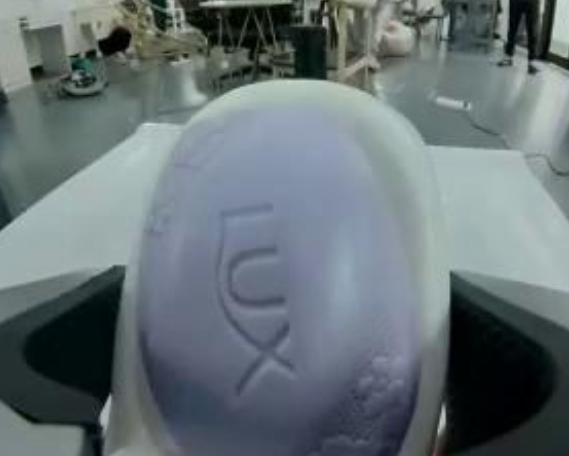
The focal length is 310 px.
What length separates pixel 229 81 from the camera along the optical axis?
2158 mm

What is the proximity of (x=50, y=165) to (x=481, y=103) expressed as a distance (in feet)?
8.77

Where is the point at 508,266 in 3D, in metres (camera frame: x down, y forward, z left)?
(0.047, 0.267, -0.206)

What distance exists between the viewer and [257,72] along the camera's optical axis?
2.07m

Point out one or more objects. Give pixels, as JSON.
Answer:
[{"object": "soap bar", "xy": [272, 313]}]

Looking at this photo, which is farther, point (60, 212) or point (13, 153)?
point (13, 153)

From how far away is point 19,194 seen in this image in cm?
118.6

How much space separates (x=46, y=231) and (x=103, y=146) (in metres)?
1.44

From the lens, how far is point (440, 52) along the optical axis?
3144 mm

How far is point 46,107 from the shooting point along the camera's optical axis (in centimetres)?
201.1

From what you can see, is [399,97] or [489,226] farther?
[399,97]

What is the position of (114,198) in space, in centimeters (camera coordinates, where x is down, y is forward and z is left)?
(-2.7, 36.5, 21.2)

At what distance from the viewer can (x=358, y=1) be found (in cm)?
91.4

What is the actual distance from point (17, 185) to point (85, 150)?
394mm

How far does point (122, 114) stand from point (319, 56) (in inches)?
78.28

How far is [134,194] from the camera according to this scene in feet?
1.22

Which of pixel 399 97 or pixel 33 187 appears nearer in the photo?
pixel 33 187

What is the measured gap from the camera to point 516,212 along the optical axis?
0.31 metres
